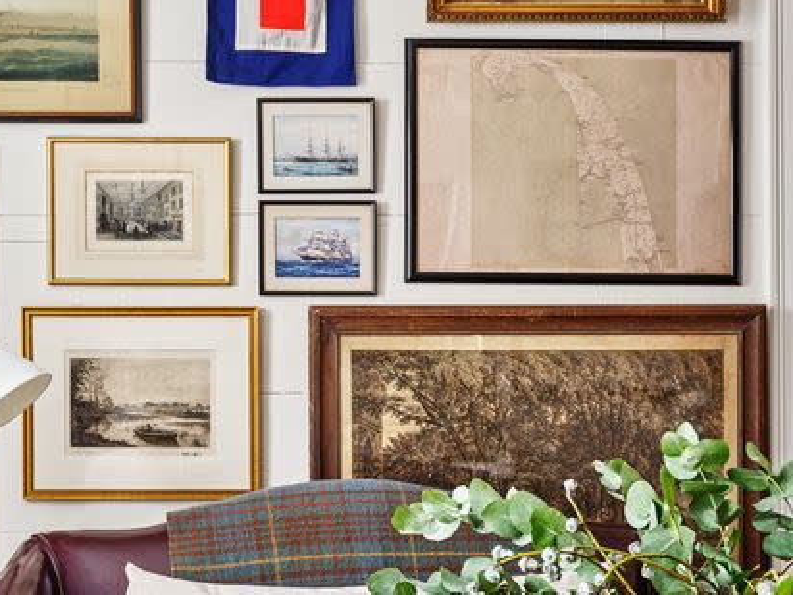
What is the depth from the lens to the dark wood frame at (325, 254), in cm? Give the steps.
Edges: (258, 246), (378, 246)
Actual span across the line of sight ≈ 24.8 cm
Span in pixels = 378 - 258 = 120 px
Focal length ≈ 1160 px
Distance from the camera = focal length * actual span / span in pixels = 1160 * 24.8 / 120 = 239.7 cm
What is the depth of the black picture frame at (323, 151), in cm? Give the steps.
Edges: (257, 143), (376, 143)
Actual span across the line of sight ≈ 24.7 cm
Span in pixels = 376 - 257 = 119 px
Distance from the camera = focal length * actual span / span in pixels = 1160 * 24.7 / 119 = 240.8 cm
